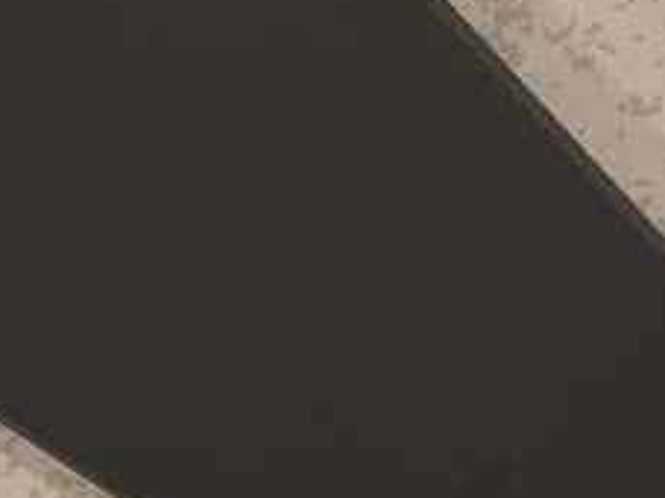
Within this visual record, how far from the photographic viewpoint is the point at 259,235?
110 mm

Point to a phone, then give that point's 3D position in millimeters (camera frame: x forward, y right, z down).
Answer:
[150, 186], at (106, -21, -7)

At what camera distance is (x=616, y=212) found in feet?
0.380

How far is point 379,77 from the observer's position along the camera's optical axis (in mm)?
106

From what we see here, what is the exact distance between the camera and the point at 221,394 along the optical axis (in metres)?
0.117
